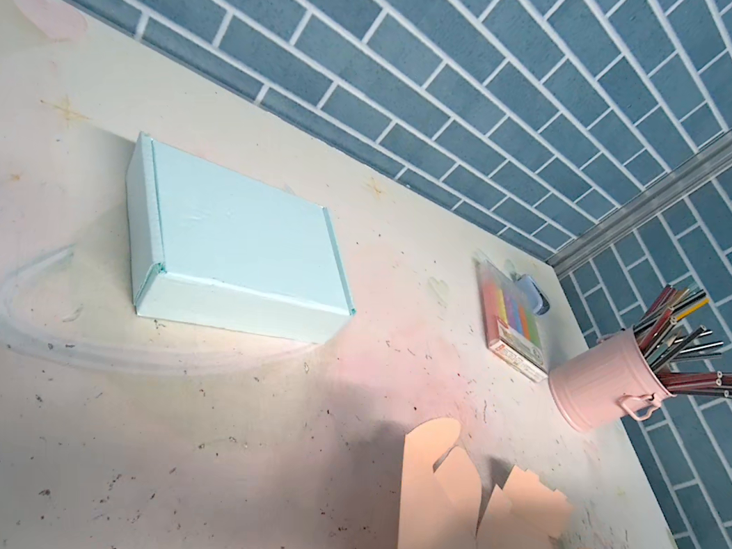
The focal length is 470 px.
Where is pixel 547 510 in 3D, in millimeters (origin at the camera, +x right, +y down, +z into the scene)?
(185, 227, 453)

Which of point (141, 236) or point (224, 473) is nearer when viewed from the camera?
point (224, 473)

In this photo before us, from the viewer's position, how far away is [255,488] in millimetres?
274

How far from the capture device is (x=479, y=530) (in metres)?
0.365

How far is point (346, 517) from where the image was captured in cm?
30.5

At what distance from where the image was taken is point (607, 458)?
63.5 cm

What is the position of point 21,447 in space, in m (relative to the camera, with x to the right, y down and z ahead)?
(-0.167, 0.078, 0.211)

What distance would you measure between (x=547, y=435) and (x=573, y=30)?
43.7 centimetres

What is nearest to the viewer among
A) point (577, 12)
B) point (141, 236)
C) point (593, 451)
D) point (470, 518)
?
point (141, 236)

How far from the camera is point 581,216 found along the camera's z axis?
876mm

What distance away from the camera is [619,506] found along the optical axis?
1.920 ft

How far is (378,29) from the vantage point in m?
0.536

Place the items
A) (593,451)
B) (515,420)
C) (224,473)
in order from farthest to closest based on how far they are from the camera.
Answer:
(593,451)
(515,420)
(224,473)

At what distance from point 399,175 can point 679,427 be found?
0.580 metres

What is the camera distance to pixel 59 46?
0.380 m

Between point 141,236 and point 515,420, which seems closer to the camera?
point 141,236

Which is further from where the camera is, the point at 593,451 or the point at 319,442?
the point at 593,451

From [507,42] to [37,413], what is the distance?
56.9 centimetres

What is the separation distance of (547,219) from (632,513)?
463mm

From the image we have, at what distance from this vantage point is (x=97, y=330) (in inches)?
10.60

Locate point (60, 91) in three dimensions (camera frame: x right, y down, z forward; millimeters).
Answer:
(-220, -118, 355)

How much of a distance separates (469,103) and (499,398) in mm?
345

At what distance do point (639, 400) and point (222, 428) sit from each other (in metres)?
0.512
